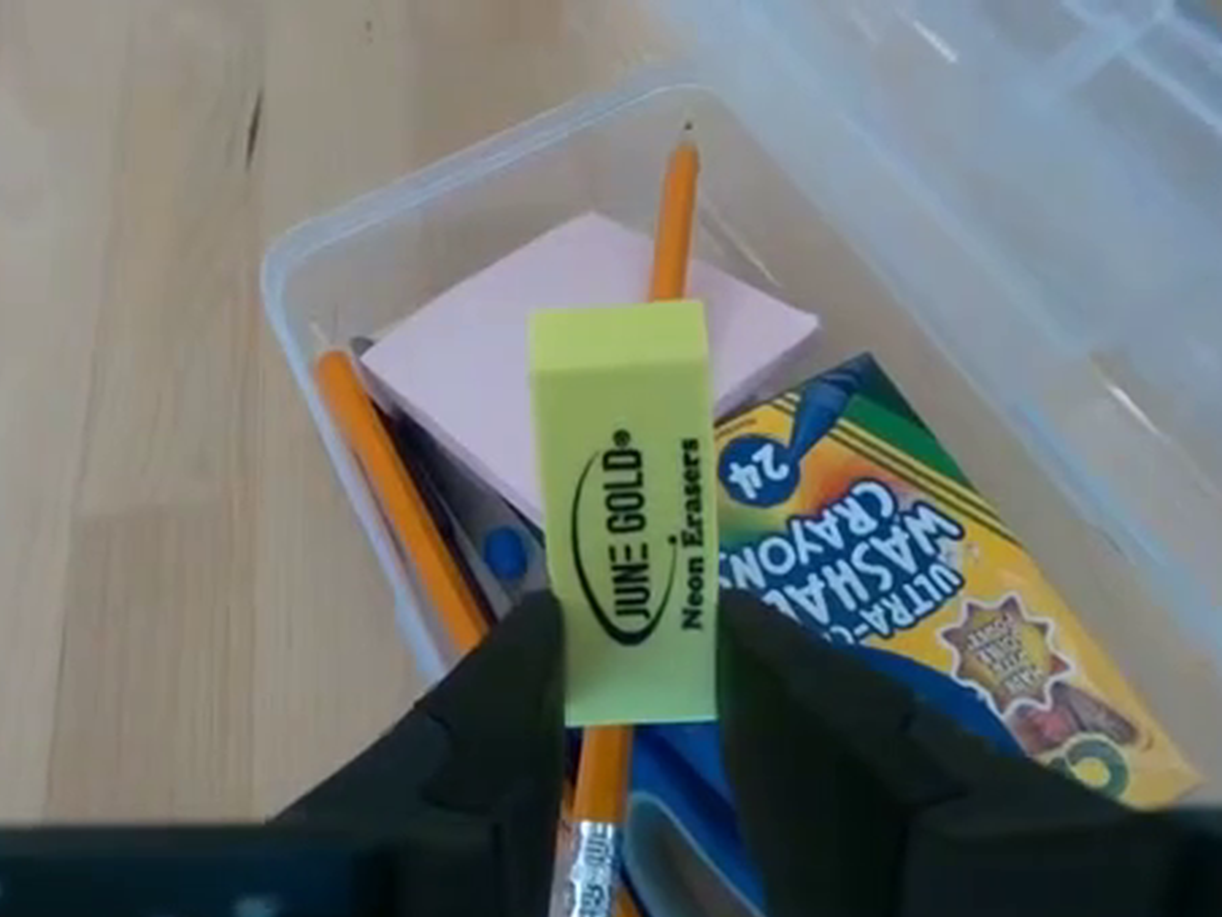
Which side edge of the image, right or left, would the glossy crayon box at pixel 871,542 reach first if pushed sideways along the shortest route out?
right
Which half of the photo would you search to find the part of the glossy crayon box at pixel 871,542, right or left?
right
